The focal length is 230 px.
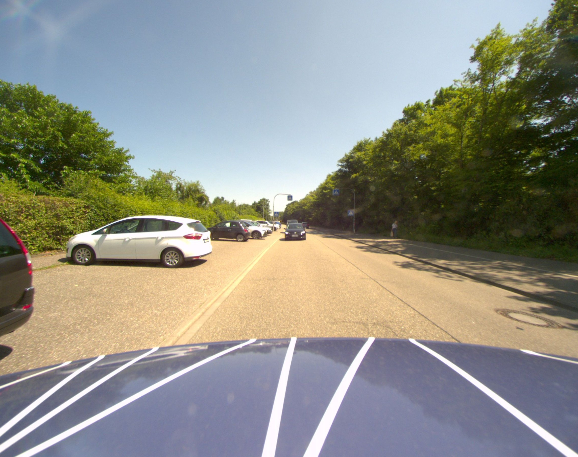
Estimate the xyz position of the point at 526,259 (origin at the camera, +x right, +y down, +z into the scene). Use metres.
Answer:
(9.70, 1.27, 9.20)

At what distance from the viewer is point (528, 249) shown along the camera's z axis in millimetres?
9651

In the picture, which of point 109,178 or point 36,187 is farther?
point 109,178

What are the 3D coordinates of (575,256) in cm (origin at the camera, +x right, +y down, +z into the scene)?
(1078, 106, 841)

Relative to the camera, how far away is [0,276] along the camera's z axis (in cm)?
238

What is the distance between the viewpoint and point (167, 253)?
7851mm

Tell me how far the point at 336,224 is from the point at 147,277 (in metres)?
47.2

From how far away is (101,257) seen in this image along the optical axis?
710 centimetres

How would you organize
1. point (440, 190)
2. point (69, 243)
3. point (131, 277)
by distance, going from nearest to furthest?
point (131, 277), point (69, 243), point (440, 190)

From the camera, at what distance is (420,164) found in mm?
21019

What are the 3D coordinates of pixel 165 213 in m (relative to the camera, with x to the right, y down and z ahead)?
(-8.12, -1.02, 15.35)

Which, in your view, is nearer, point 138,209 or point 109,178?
point 138,209

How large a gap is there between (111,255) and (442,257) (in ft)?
42.2

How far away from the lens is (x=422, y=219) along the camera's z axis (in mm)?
19631

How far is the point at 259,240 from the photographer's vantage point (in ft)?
65.1

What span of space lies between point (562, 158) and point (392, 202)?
14203 mm

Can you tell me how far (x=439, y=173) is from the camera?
67.3ft

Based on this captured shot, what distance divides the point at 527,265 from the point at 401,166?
48.3 ft

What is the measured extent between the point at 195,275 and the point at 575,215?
14.2 metres

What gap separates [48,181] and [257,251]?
44.6 ft

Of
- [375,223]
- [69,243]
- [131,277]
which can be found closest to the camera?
[131,277]

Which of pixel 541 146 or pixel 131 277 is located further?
pixel 541 146

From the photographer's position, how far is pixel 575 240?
8626 mm
